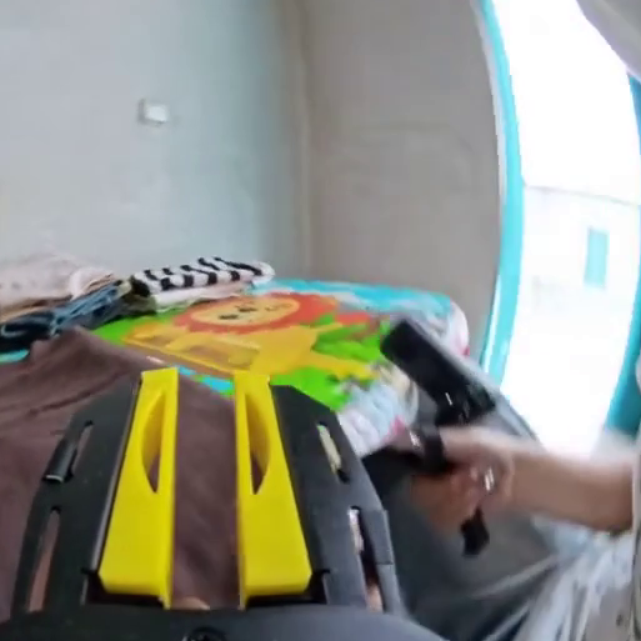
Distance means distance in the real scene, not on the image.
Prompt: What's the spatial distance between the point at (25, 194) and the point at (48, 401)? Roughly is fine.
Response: 1.1 meters

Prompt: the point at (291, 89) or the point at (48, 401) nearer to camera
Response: the point at (48, 401)

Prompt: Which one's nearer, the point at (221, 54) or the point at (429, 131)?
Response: the point at (221, 54)

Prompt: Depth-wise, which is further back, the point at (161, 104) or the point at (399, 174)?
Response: the point at (399, 174)

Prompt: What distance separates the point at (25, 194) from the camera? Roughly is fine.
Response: 1.0 meters

